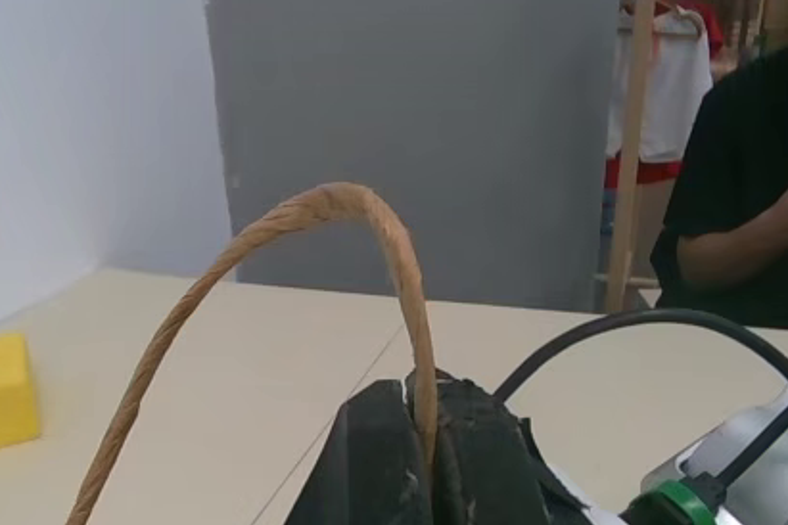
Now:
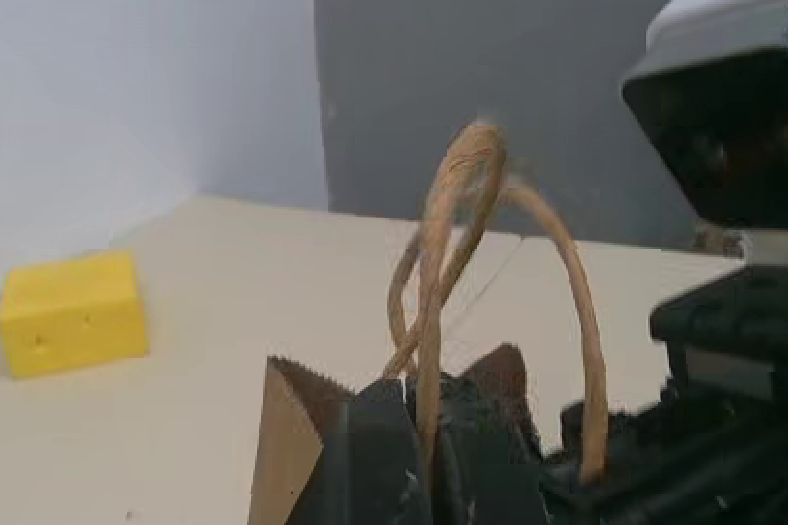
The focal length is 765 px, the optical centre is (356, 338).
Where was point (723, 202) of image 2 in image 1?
moved
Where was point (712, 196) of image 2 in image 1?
moved
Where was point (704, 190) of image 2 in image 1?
moved
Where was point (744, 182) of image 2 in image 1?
moved
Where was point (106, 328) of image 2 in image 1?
out of view
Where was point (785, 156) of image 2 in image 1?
moved
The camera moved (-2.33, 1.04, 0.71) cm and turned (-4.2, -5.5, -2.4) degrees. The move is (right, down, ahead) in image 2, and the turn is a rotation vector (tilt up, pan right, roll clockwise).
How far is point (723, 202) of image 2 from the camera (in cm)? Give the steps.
Same point in image 1: it moved, so can't triangulate
Depth ≈ 14.2 cm
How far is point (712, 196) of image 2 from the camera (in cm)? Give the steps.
Same point in image 1: it moved, so can't triangulate
Depth ≈ 14.3 cm
